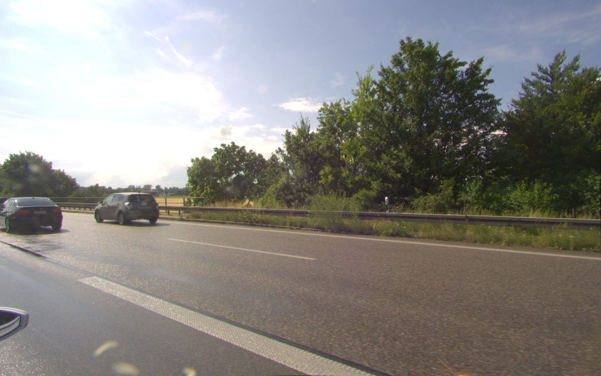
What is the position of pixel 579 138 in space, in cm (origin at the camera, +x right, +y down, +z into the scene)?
(1224, -232, 1349)

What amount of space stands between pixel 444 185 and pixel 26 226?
56.7ft

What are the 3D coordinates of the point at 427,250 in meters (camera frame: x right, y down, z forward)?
(3.39, 1.46, 8.21)

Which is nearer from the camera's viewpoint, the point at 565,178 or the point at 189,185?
the point at 565,178

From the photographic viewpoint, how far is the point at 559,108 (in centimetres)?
1434

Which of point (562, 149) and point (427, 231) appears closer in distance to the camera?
point (427, 231)

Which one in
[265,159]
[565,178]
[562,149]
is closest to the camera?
[565,178]

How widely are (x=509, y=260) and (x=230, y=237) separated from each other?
26.6ft

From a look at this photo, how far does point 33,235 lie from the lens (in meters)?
11.8

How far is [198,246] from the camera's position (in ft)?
28.7

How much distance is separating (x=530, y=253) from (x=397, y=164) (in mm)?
7777

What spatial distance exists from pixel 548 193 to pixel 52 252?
15.9m

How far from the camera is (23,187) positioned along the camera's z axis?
5465cm

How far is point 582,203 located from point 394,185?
23.0ft

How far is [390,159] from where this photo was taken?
15008mm

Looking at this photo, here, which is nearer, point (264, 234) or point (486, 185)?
point (264, 234)

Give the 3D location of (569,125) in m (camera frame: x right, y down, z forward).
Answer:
(11.79, -2.89, 13.48)

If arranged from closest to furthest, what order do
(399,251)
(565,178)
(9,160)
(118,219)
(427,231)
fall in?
1. (399,251)
2. (427,231)
3. (565,178)
4. (118,219)
5. (9,160)

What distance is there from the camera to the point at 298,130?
20342 millimetres

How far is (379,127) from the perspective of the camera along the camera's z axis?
1897 cm

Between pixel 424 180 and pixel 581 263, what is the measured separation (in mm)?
8317

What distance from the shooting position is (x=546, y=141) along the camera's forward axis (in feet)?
45.4

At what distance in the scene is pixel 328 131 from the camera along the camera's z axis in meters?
18.1
